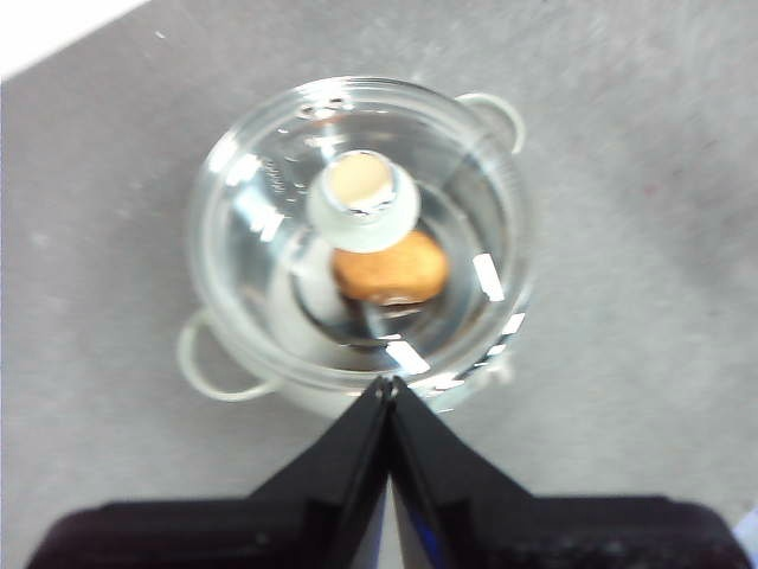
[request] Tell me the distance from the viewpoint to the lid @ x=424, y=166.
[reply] It's roughly 43 centimetres from the lens.
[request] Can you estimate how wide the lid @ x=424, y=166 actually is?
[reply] About 24 centimetres across.
